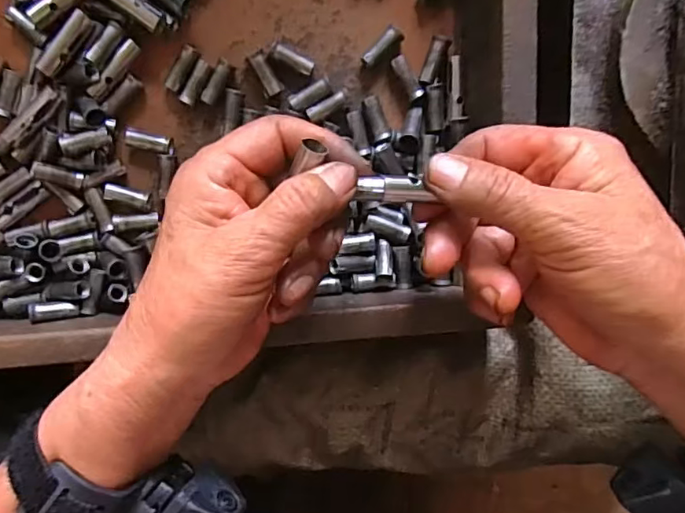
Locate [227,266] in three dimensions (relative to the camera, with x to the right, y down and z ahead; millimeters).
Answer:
(-42, 4, 197)

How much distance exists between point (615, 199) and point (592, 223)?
0.049ft

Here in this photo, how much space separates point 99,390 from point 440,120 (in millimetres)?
224

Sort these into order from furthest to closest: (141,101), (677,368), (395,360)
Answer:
(395,360), (141,101), (677,368)

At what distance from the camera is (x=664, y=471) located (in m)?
0.247

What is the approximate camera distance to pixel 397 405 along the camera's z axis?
1.112 ft

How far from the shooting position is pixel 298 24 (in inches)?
12.15

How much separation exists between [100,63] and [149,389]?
0.596 ft

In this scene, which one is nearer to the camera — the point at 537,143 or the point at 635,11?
the point at 537,143

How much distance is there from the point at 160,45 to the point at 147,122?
41 mm

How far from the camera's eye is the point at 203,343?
203 mm

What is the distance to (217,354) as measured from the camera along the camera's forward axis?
8.45 inches

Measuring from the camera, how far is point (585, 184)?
21.6 cm

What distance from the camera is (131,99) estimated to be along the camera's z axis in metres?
0.300

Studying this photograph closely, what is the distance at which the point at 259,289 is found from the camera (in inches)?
8.10

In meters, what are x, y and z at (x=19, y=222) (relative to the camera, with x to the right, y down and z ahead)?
(-0.184, -0.019, 0.301)

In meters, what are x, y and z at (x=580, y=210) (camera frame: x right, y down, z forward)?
(0.084, -0.016, 0.204)

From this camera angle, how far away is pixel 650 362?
21.8cm

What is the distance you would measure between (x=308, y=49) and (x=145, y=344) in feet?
0.625

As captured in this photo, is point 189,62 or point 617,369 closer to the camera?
point 617,369

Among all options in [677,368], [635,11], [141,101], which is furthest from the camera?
[141,101]

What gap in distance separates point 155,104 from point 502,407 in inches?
10.57
